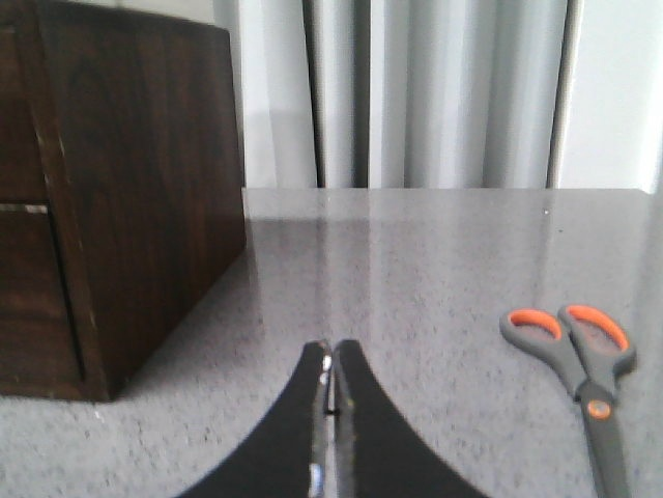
Please report the offset of the scissors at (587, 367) from the fingertips as a signed x, y, z triple in inches along the camera axes x right, y down, z forward. (5.8, 1.7, 7.2)
